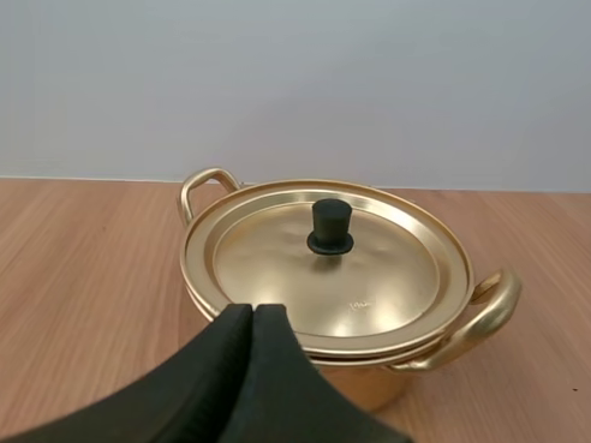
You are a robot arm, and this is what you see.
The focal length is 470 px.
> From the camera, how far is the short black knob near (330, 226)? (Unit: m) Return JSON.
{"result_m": 0.262}
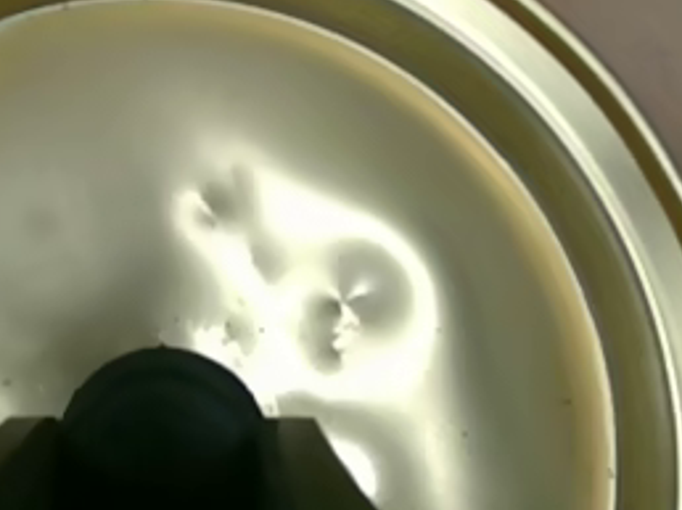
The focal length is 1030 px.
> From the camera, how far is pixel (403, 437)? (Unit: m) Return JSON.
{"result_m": 0.157}
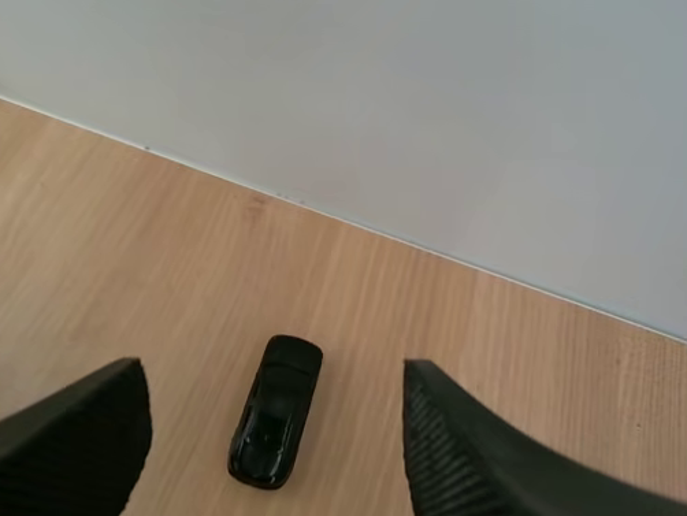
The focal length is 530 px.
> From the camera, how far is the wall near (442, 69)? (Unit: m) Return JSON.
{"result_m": 0.197}
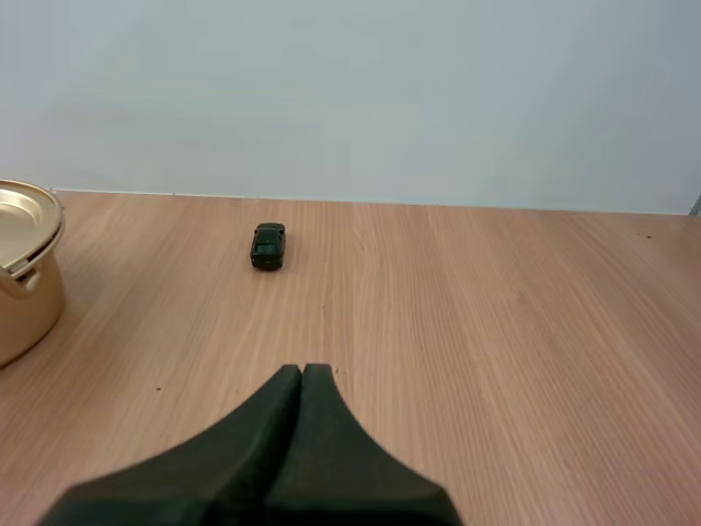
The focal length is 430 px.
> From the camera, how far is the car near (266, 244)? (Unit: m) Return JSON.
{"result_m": 0.368}
